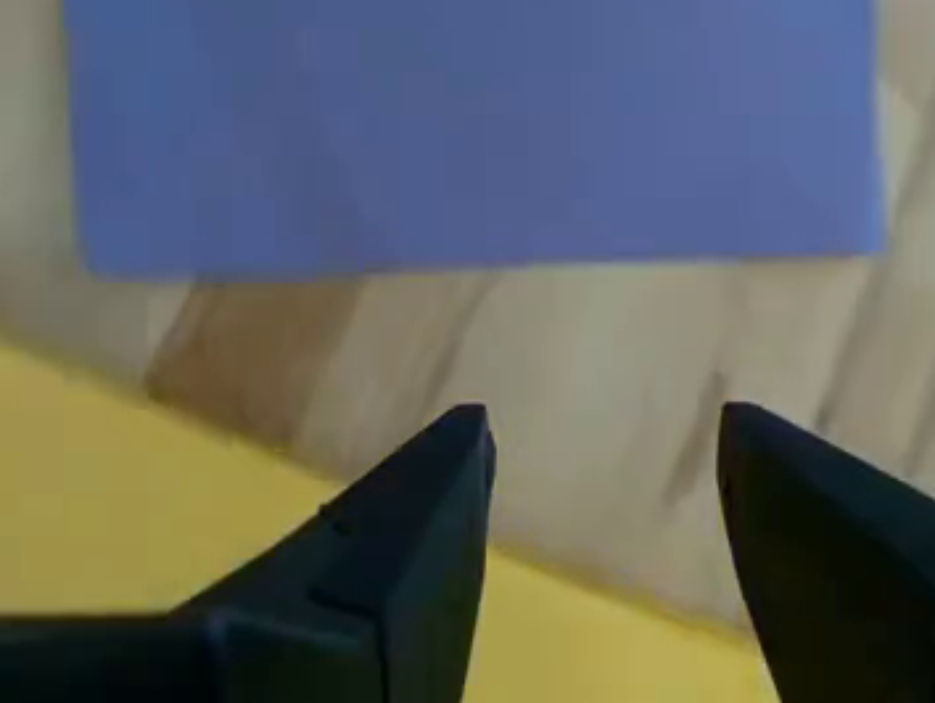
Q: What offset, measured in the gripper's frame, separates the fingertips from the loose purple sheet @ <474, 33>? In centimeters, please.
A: left 2.5, up 4.6, forward 12.0
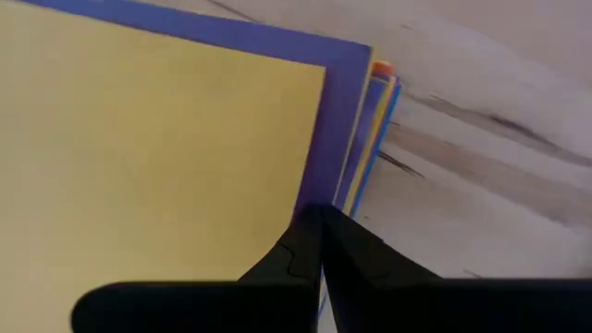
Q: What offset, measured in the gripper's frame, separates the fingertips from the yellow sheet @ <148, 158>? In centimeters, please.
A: left 6.5, up 2.0, forward 1.0
